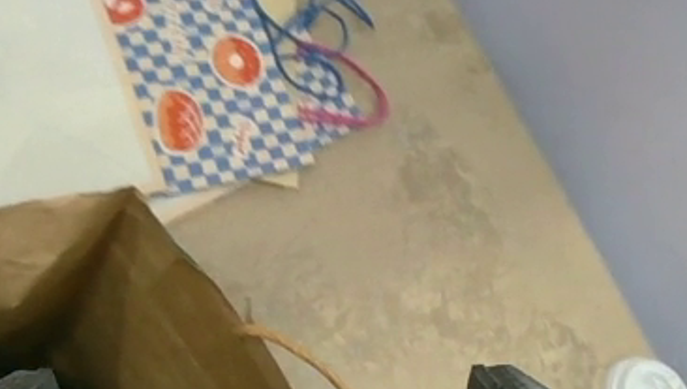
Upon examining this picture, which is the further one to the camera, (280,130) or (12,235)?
(280,130)

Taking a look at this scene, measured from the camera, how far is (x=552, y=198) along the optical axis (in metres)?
0.82

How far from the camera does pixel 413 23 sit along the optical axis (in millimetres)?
840

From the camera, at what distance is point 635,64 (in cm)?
78.7

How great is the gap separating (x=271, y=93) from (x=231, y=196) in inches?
3.79

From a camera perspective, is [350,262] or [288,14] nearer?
[350,262]

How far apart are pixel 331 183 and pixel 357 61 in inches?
5.60

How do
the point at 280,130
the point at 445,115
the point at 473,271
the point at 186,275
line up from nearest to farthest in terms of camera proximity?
the point at 186,275 < the point at 280,130 < the point at 473,271 < the point at 445,115

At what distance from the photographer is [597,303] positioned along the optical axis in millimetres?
784

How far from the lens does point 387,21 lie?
82.2 centimetres

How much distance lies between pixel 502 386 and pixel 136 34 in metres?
0.56

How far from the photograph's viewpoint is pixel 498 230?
0.77 metres

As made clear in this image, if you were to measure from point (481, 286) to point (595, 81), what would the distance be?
0.25 m

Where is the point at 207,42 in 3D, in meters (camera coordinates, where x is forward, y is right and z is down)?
(0.669, -0.113, -0.124)

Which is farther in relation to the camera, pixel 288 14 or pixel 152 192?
pixel 288 14

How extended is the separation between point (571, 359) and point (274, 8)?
1.364 ft

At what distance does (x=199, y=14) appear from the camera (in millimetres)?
677

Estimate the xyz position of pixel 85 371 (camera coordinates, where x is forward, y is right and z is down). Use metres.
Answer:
(0.428, -0.141, 0.096)

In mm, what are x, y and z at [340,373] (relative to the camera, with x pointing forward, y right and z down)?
(620, -3, 139)

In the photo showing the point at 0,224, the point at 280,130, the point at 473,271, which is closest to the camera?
the point at 0,224

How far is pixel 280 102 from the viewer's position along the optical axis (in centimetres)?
67.8

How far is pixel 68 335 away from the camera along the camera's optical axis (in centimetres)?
42.0

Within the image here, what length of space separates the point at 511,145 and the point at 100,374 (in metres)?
0.53
